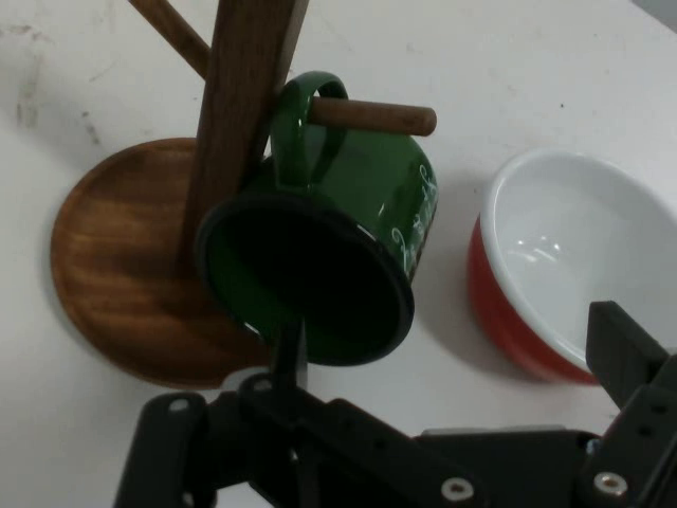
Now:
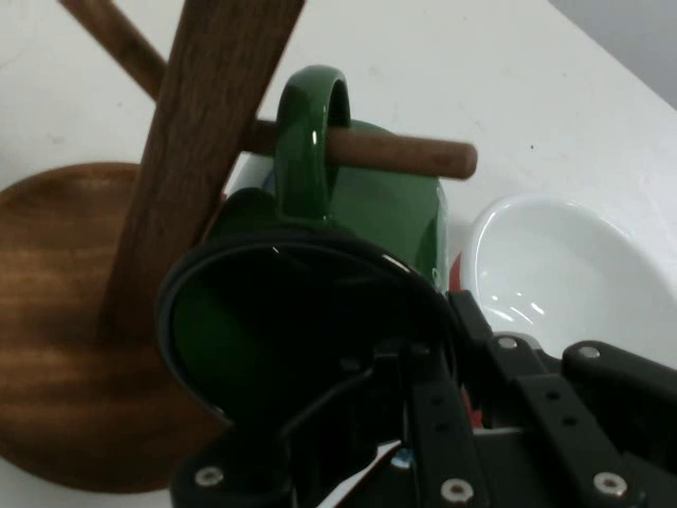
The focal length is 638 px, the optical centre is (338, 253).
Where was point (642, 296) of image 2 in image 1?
[655, 236]
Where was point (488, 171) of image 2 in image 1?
[519, 131]
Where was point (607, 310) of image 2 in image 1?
[624, 250]
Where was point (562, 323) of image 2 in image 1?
[583, 263]
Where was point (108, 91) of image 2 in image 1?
[182, 75]
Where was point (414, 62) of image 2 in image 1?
[449, 34]
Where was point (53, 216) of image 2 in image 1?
[145, 178]
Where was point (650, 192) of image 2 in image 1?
out of view
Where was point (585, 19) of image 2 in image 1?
out of view
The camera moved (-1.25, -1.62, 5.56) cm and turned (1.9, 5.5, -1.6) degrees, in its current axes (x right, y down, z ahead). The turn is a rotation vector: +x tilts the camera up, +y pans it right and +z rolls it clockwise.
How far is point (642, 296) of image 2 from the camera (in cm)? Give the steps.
Match in image 1: (655, 236)
Lens distortion: small
Without the rotation = (655, 236) rotated by (-1.9, -5.5, 1.6) degrees = (582, 265)
Shift in x = 582 - 642 = -60 px
Pixels from centre = 582 - 338 = 244 px
Depth = (focal length * move right - pixels from centre * move ahead) / shift = (638 * (-1.25) - 244 * 5.56) / (-60) = (-797.5 - 1356.64) / (-60) = -2154.14 / (-60) = 35.9 cm
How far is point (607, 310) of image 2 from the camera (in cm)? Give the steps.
Match in image 1: (624, 250)
Lens distortion: small
Without the rotation = (624, 250) rotated by (-1.9, -5.5, 1.6) degrees = (553, 278)
Shift in x = 553 - 607 = -54 px
Pixels from centre = 553 - 338 = 215 px
Depth = (focal length * move right - pixels from centre * move ahead) / shift = (638 * (-1.25) - 215 * 5.56) / (-54) = (-797.5 - 1195.4) / (-54) = -1992.9 / (-54) = 36.9 cm
